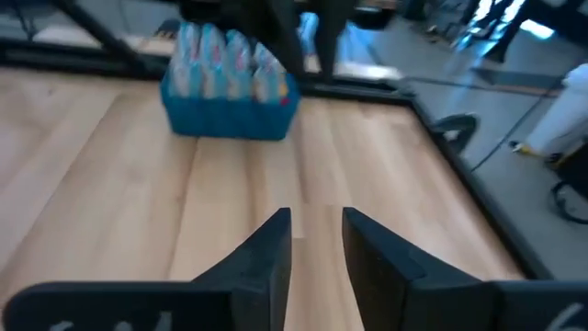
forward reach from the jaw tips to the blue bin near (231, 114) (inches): 11.9
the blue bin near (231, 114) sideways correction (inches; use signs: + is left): +3.7
